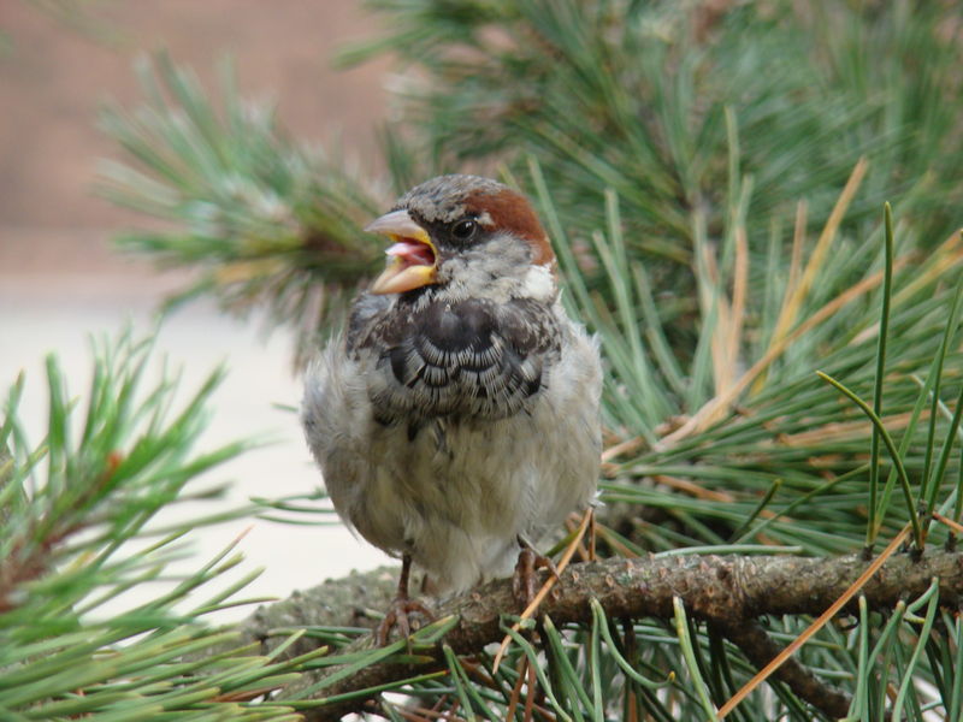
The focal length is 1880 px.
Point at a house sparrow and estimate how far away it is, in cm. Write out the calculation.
Pixel: (458, 392)
Edge pixels: (403, 631), (472, 176)
Size in the image = sqrt((472 - 403)^2 + (631 - 176)^2) = 460 px
Actual size ≈ 10.8 cm
Depth = focal length * actual size / size in the image = 1880 * 10.8 / 460 = 44.1 cm
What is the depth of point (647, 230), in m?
0.509
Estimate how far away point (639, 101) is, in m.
0.530
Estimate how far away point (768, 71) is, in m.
0.537
